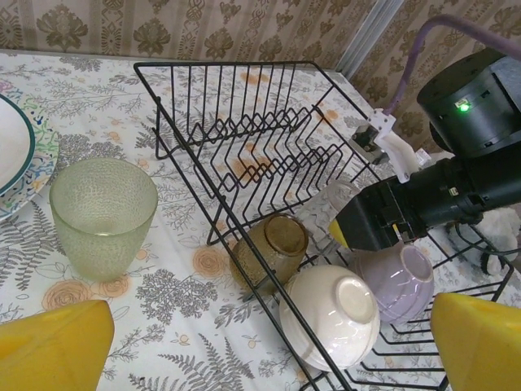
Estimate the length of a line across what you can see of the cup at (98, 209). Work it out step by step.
Physical size ≈ 10.8 cm
Endpoints: (77, 270), (117, 160)
Size in pixels = √((117 - 77)² + (270 - 160)²) = 117 px
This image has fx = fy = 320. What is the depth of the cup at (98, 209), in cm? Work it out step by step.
Depth = focal length · physical size / size in pixels = 320 · 10.8 / 117 = 29.5 cm
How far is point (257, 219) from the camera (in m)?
0.441
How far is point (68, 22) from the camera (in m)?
0.491
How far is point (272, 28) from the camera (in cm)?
69.8
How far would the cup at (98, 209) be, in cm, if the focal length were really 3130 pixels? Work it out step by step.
Depth = focal length · physical size / size in pixels = 3130 · 10.8 / 117 = 288.9 cm
